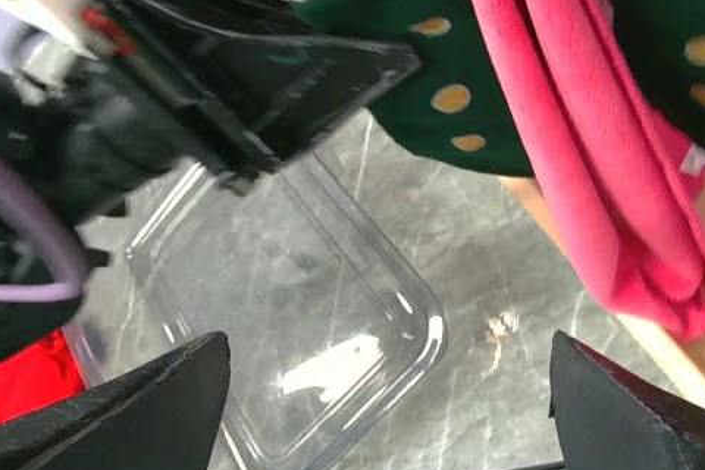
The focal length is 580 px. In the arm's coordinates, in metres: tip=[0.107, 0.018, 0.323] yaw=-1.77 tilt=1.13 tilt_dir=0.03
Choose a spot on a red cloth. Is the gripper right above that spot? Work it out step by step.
Red cloth: at (605, 154)
Going straight down, the gripper lands at: (591, 379)
Error right in the image ~ 0.045 m
Error up in the image ~ 0.091 m
Image right, in the arm's axes = (cos(yaw), sin(yaw)) = (cos(-1.77), sin(-1.77)) = (-0.198, -0.980)
Image up, in the arm's axes = (-sin(yaw), cos(yaw)) = (0.980, -0.198)
Move = error right * image right + error up * image up = 0.045 * (-0.198, -0.980) + 0.091 * (0.980, -0.198) = (0.080, -0.062) m
Target = tip + move = (0.107, 0.018) + (0.080, -0.062) = (0.187, -0.044) m
Distance to move = sqrt(0.080**2 + (-0.062)**2) = 0.101 m
Lined up (within 0.02 m)? 0.101 >= 0.02, so no
